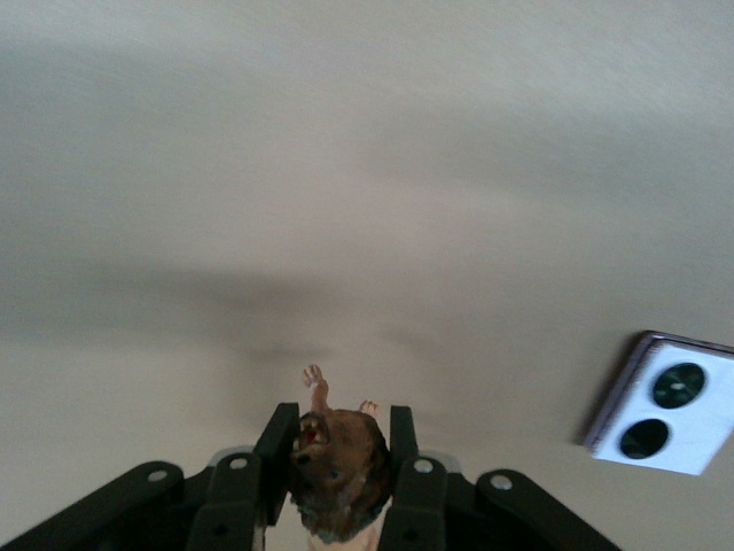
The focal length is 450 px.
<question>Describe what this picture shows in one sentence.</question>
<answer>A black gripper holds a small figure with a brown animal-like head over a pale surface, with a white object bearing two dark circles off to the right.</answer>
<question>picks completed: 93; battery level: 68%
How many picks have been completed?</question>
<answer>93 picks have been completed.</answer>
<question>Calculate the distance from the spot at x=452, y=371 to the point at x=338, y=459.</question>
<answer>Approximately 0.140 meters.</answer>
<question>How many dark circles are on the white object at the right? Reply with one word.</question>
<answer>Two</answer>
<question>Which has the larger depth value, the spot at x=257, y=470 or the spot at x=643, y=54?</question>
<answer>The spot at x=643, y=54 is the more distant one.</answer>
<question>For my depth test, please say which of the point at x=338, y=459 and the point at x=665, y=419 is the farther object.</question>
<answer>I think the point at x=665, y=419.</answer>
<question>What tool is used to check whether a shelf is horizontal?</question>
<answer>A spirit level</answer>
